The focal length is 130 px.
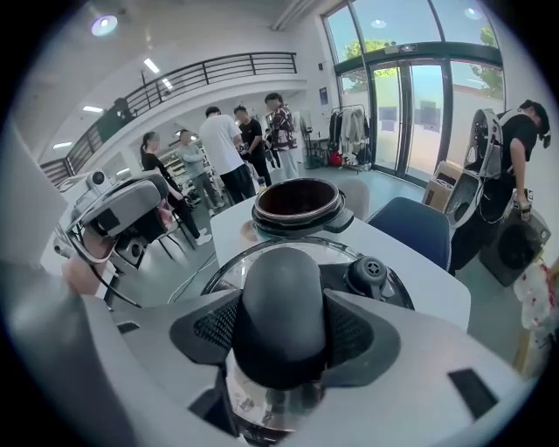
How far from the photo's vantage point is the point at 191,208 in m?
3.465

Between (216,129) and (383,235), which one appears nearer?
(383,235)

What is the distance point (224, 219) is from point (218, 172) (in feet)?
3.973

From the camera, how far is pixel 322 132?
12.992ft

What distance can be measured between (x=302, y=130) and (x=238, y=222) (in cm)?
462.1

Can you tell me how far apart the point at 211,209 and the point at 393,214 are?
3.306 metres

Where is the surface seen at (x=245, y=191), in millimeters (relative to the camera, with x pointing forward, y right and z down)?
(1970, -554, -543)

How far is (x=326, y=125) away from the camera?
366.7 centimetres

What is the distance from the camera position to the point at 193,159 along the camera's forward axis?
2229mm

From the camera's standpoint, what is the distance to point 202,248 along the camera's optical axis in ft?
6.758

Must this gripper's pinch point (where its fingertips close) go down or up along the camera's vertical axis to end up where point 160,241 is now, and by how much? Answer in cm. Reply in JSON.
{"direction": "down", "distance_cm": 21.3}

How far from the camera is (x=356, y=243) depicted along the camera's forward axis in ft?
1.695

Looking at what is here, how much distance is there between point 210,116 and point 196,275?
2187mm

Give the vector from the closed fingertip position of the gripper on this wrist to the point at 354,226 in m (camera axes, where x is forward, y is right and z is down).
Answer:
(0.486, 0.357, -0.054)

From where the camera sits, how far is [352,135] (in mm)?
2758

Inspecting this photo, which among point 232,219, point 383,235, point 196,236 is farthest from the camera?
point 196,236

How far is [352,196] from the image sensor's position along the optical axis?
931 mm

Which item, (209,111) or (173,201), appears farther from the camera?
(173,201)

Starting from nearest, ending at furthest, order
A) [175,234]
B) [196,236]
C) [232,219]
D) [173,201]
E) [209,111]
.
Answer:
[232,219]
[209,111]
[173,201]
[196,236]
[175,234]

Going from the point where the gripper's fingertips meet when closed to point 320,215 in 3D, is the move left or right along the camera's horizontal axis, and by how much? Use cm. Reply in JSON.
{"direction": "right", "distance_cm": 10.6}

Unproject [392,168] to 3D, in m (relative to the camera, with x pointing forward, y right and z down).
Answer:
(2.734, 2.947, -1.561)

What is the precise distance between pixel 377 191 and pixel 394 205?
2368 millimetres

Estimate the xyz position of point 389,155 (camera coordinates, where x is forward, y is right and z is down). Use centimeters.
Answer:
(266.4, 282.6, -186.8)

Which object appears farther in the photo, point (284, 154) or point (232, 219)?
point (284, 154)

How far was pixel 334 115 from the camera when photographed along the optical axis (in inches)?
115.39

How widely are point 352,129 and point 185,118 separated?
5320 mm

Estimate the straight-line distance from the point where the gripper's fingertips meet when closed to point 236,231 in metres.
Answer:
0.691
